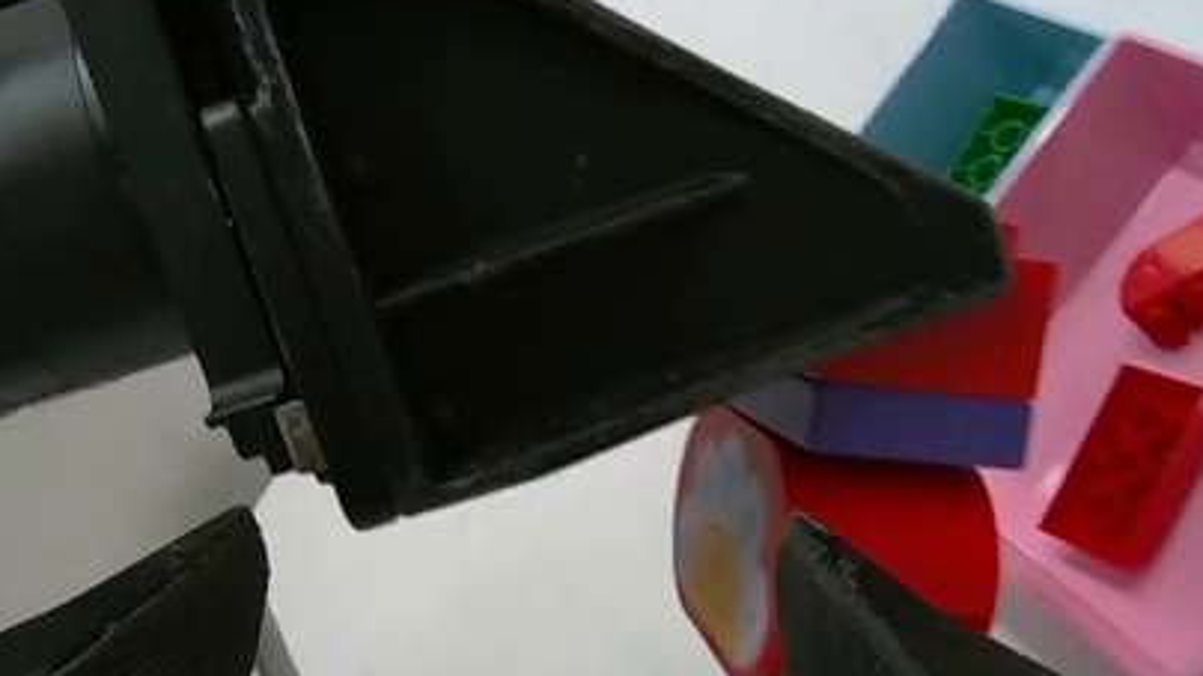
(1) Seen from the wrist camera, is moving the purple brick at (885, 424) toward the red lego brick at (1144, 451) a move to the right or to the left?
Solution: right
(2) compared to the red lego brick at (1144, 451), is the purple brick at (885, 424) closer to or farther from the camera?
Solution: closer
